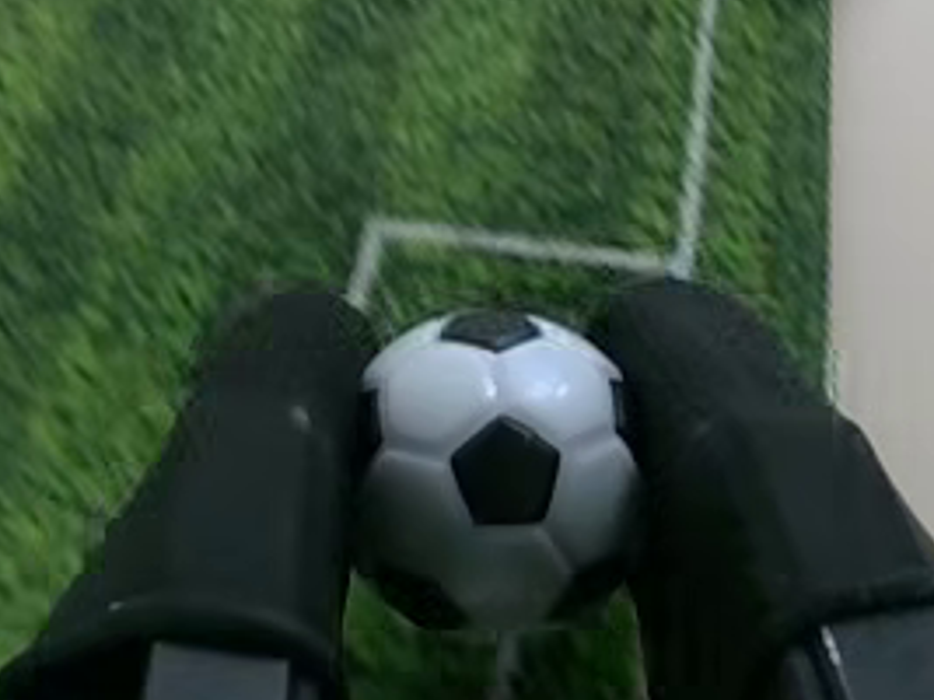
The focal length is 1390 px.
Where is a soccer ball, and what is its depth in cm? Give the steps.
Pixel: (487, 467)
Edges: (496, 313), (496, 628)
Apparent span = 628 - 313 = 315 px
Actual span ≈ 2.0 cm
Depth = focal length * actual span / apparent span = 1390 * 2.0 / 315 = 8.8 cm
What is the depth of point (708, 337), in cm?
8.7
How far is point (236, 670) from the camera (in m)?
0.062
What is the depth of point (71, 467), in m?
0.125
